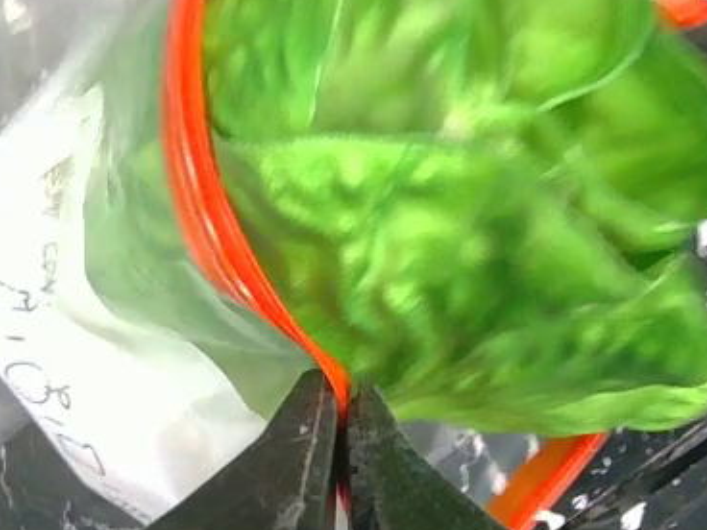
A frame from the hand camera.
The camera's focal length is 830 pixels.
Q1. Work out how far the spot at [629, 396] is from the camera's viewpoint.
a: 6.6cm
b: 14.3cm
A1. b

Q2. If I drew a straight line from the spot at [419, 513] to the spot at [350, 433], how long would it be?
a: 3.1cm
b: 1.6cm
A2. a

Q3. How far away does the spot at [704, 239] sit from the point where this was shot?
a: 71.9cm
b: 16.8cm
c: 8.1cm
d: 34.8cm
A3. d

Q4. Tell me the distance from the viewpoint to the spot at [275, 66].
a: 13.5cm
b: 6.6cm
A4. a

Q5. What's the z-distance of the spot at [665, 150] from the camera?
a: 28.0cm
b: 7.8cm
c: 14.7cm
d: 53.2cm
A5. c

Q6. How far is the spot at [419, 513] from where the picture was taken?
a: 16.9cm
b: 67.4cm
c: 33.8cm
d: 8.5cm
A6. d

Q7. Estimate depth: the spot at [558, 507].
a: 33.4cm
b: 18.3cm
c: 10.0cm
A7. a

Q8. please estimate depth for the spot at [350, 433]
a: 11.5cm
b: 6.5cm
A8. a

